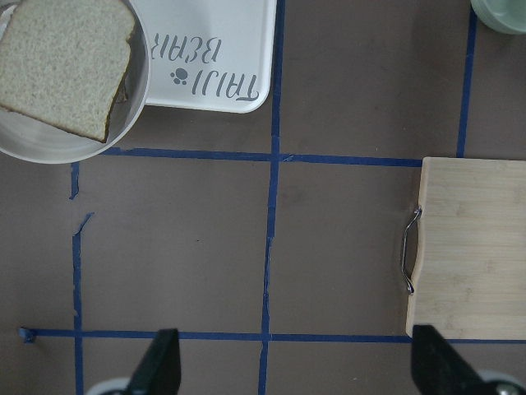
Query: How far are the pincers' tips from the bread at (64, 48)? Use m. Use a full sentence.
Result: The distance separating the bread at (64, 48) from the fingertips is 0.329 metres.
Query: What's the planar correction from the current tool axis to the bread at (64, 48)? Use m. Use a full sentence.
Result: Aligning the claw with the bread at (64, 48) in the gripper's frame takes 0.194 metres to the left and 0.171 metres up.
